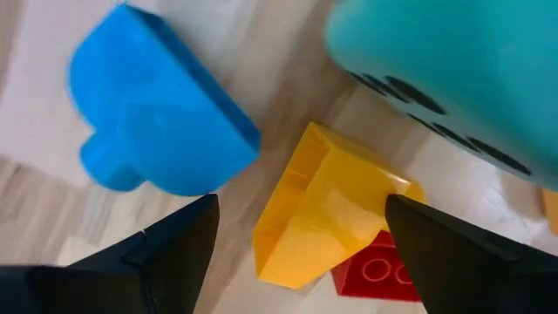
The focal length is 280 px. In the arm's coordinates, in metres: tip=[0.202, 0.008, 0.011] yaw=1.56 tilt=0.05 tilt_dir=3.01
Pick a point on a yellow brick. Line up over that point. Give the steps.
Yellow brick: at (327, 205)
Spot straight below the gripper: (306, 209)
Gap right in the image ≈ 0.007 m
Gap up in the image ≈ 0.005 m
Image right, in the arm's axes = (cos(yaw), sin(yaw)) = (cos(1.56), sin(1.56)) = (0.011, 1.000)
Image up, in the arm's axes = (-sin(yaw), cos(yaw)) = (-1.000, 0.011)
Move = gap right * image right + gap up * image up = 0.007 * (0.011, 1.000) + 0.005 * (-1.000, 0.011) = (-0.005, 0.007) m
New position = tip + move = (0.202, 0.008) + (-0.005, 0.007) = (0.197, 0.015) m
Length of the move = sqrt((-0.005)^2 + 0.007^2) = 0.009 m
Already lined up (within 0.02 m)? 0.009 < 0.02, so yes
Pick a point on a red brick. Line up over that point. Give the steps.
Red brick: at (378, 272)
Spot straight below the gripper: (306, 209)
Gap right in the image ≈ 0.035 m
Gap up in the image ≈ -0.038 m
Image right, in the arm's axes = (cos(yaw), sin(yaw)) = (cos(1.56), sin(1.56)) = (0.011, 1.000)
Image up, in the arm's axes = (-sin(yaw), cos(yaw)) = (-1.000, 0.011)
Move = gap right * image right + gap up * image up = 0.035 * (0.011, 1.000) + (-0.038) * (-1.000, 0.011) = (0.038, 0.035) m
New position = tip + move = (0.202, 0.008) + (0.038, 0.035) = (0.240, 0.043) m
Length of the move = sqrt(0.038^2 + 0.035^2) = 0.052 m
Already lined up (within 0.02 m)? 0.052 >= 0.02, so no
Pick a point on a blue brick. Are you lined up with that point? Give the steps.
Blue brick: at (157, 118)
Spot straight below the gripper: (306, 209)
Gap right in the image ≈ -0.051 m
Gap up in the image ≈ 0.036 m
Image right, in the arm's axes = (cos(yaw), sin(yaw)) = (cos(1.56), sin(1.56)) = (0.011, 1.000)
Image up, in the arm's axes = (-sin(yaw), cos(yaw)) = (-1.000, 0.011)
Move = gap right * image right + gap up * image up = -0.051 * (0.011, 1.000) + 0.036 * (-1.000, 0.011) = (-0.037, -0.051) m
New position = tip + move = (0.202, 0.008) + (-0.037, -0.051) = (0.165, -0.043) m
Length of the move = sqrt((-0.037)^2 + (-0.051)^2) = 0.063 m
Lined up (within 0.02 m)? 0.063 >= 0.02, so no
